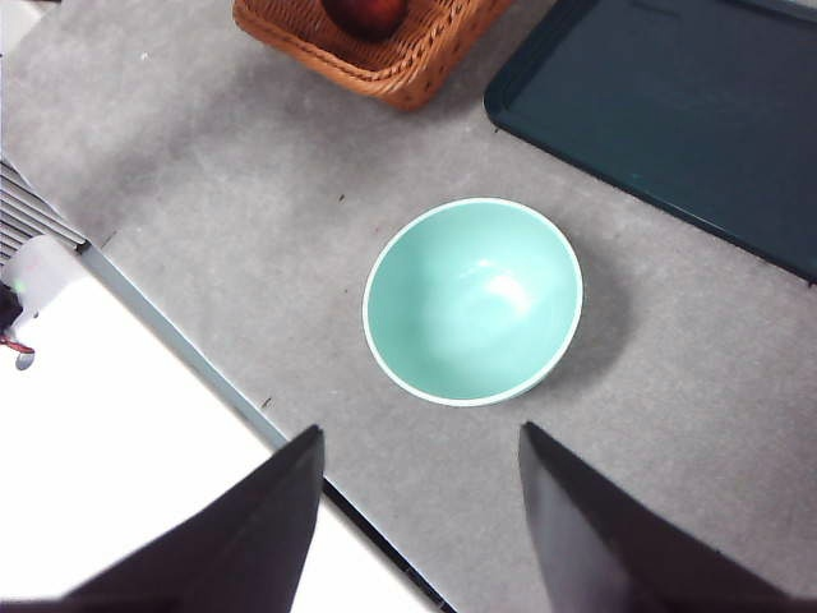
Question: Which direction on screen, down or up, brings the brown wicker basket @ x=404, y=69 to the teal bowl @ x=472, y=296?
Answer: down

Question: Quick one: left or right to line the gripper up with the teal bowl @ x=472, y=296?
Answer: right

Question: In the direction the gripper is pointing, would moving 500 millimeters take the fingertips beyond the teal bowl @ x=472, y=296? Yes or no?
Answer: yes

